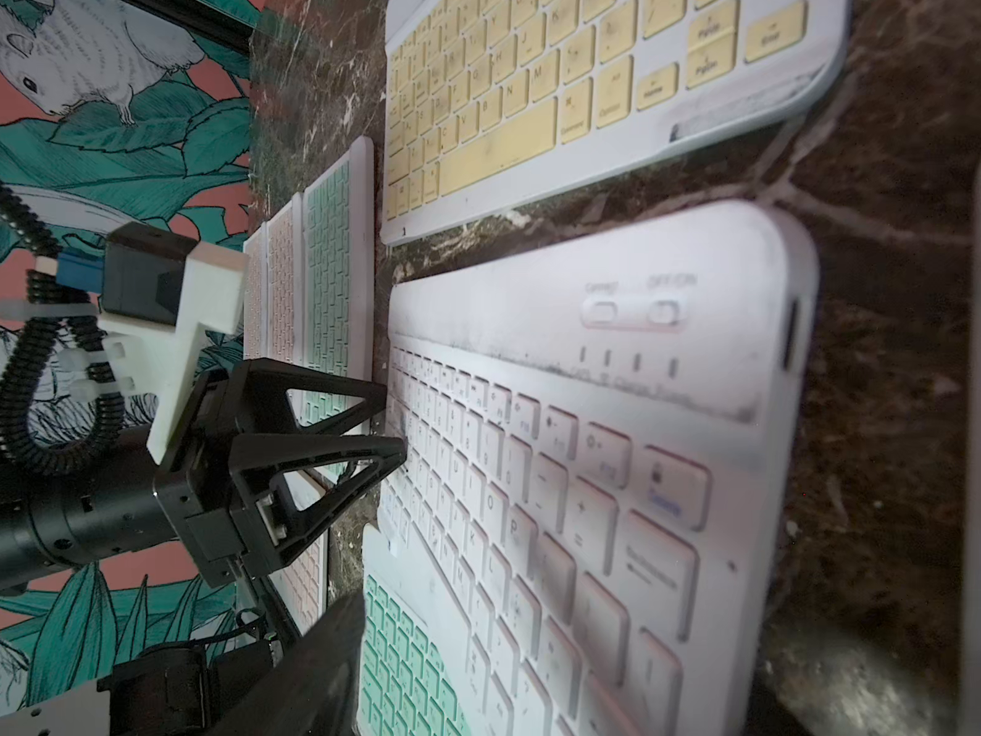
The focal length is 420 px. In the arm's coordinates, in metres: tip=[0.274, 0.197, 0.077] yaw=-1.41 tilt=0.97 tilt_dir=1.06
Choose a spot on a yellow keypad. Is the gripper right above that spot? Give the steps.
Yellow keypad: pixel (776, 31)
Going straight down, the gripper lands at: (574, 585)
Offset right in the picture ≈ 0.043 m
Offset up in the picture ≈ 0.136 m
Picture right, in the arm's axes = (cos(yaw), sin(yaw)) = (cos(-1.41), sin(-1.41)) = (0.160, -0.987)
Picture up, in the arm's axes = (-sin(yaw), cos(yaw)) = (0.987, 0.160)
Move = offset right × picture right + offset up × picture up = 0.043 × (0.160, -0.987) + 0.136 × (0.987, 0.160) = (0.141, -0.021) m
New position = tip + move = (0.274, 0.197) + (0.141, -0.021) = (0.415, 0.176) m
Length of the move = √(0.141² + (-0.021)²) = 0.143 m
Lined up (within 0.02 m)? 0.143 ≥ 0.02, so no
